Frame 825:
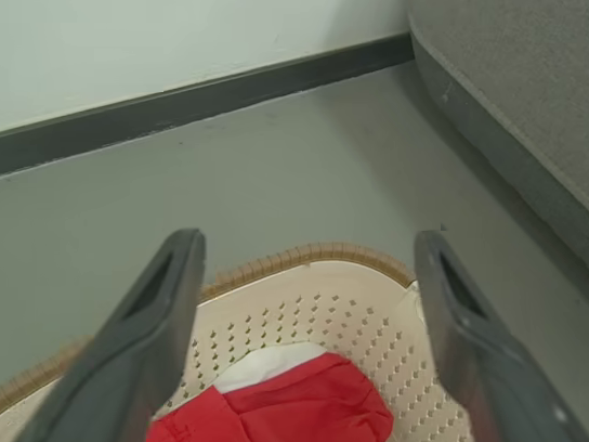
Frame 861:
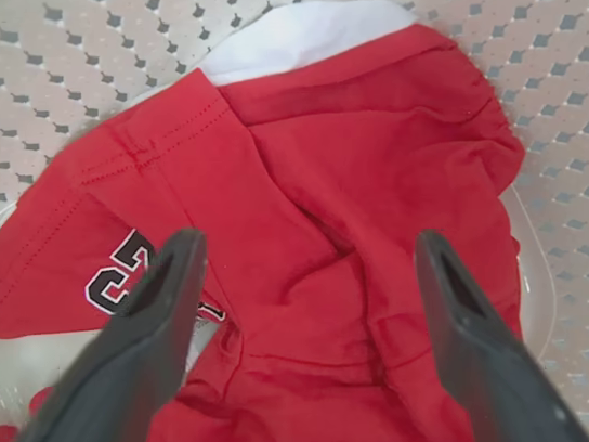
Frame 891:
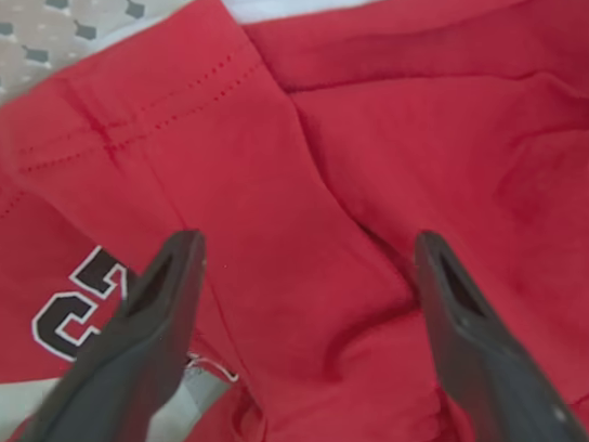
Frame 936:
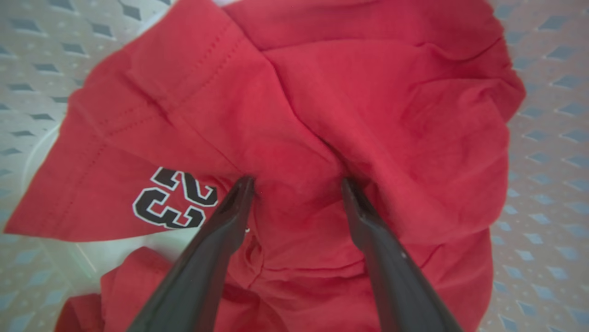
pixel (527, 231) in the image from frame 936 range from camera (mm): 105
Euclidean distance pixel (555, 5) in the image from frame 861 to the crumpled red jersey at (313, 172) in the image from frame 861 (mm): 94
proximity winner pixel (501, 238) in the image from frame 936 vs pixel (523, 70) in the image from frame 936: pixel (523, 70) in the image from frame 936
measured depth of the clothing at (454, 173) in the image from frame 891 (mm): 138
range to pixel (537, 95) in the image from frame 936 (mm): 88
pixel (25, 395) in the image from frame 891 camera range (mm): 145
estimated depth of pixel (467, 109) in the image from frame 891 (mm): 136
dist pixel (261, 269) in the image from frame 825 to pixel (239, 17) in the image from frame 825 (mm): 299
